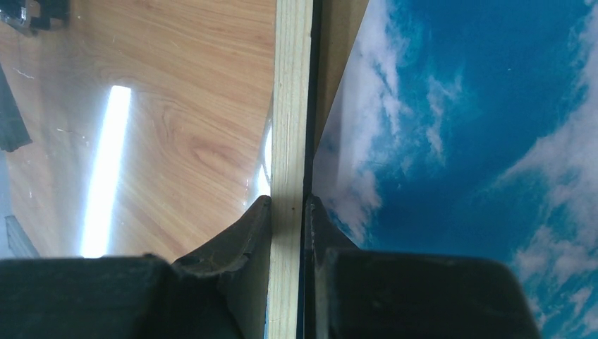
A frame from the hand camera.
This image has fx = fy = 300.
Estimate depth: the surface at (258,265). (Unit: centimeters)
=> About 9.2 cm
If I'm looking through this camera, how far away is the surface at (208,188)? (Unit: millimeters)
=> About 212 mm
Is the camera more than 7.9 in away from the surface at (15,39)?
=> Yes
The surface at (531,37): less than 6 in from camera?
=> Yes
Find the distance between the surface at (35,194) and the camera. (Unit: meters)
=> About 0.496 m
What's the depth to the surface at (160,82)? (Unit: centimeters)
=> About 22.8 cm
